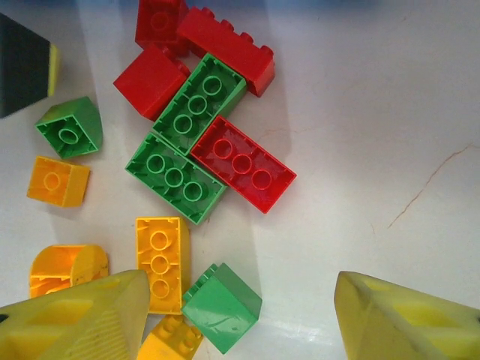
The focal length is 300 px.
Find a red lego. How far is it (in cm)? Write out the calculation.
Pixel: (226, 150)
Edges: (204, 133), (280, 194)
Span in pixels = √((280 − 204)² + (194 − 133)²) = 97 px
Physical span ≈ 6.2 cm
Distance from the camera = focal length × physical span ÷ span in pixels = 300 × 6.2 ÷ 97 = 19.2 cm
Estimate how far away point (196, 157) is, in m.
0.190
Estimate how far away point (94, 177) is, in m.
0.229
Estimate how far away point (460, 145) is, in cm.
18.7
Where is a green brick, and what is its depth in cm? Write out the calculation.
Pixel: (211, 93)
Edges: (179, 91), (214, 117)
Span in pixels = √((214 − 179)² + (117 − 91)²) = 44 px
Physical span ≈ 3.0 cm
Distance from the camera = focal length × physical span ÷ span in pixels = 300 × 3.0 ÷ 44 = 20.5 cm
